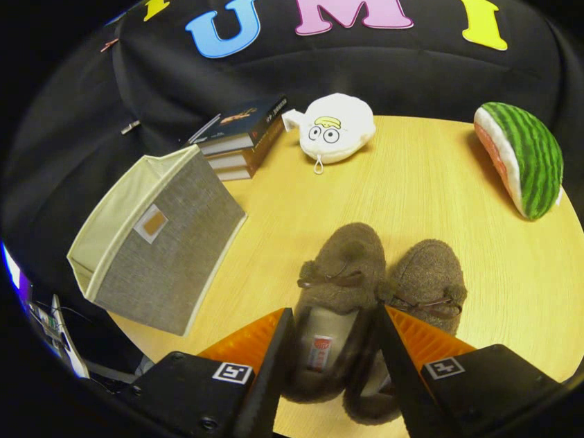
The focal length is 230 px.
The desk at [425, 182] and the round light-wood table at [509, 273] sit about 22.0 cm from each other.
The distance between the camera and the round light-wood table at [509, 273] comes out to 17.8 cm.
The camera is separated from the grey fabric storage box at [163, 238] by 25.7 cm.
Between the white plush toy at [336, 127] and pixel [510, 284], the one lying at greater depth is the white plush toy at [336, 127].
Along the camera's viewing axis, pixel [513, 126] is 18.8 cm out.
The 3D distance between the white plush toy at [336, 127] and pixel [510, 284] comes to 40.5 cm.
